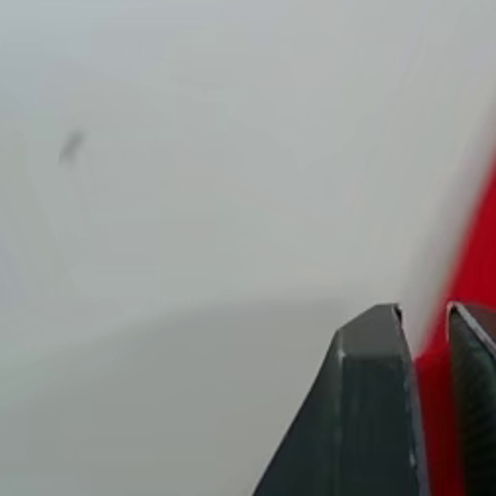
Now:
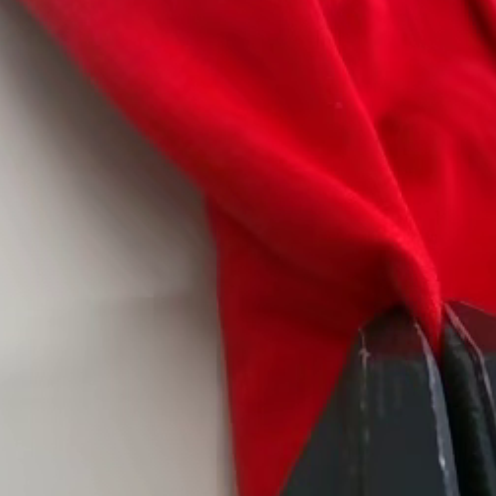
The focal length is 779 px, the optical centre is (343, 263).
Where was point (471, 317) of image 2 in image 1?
on the gripper
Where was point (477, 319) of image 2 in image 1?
on the gripper
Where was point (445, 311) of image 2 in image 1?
on the gripper
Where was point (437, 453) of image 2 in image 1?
on the gripper
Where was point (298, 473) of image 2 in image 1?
on the gripper
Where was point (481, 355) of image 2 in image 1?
on the gripper
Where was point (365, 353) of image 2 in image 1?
on the gripper
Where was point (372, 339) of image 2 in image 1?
on the gripper
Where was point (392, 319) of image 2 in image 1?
on the gripper
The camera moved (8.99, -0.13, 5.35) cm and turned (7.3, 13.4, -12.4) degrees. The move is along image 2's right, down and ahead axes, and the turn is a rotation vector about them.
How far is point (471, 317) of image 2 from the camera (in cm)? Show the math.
In image 1: it moves with the camera, so can't triangulate
Depth ≈ 8.3 cm
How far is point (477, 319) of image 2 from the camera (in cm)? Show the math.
In image 1: it moves with the camera, so can't triangulate
Depth ≈ 8.2 cm
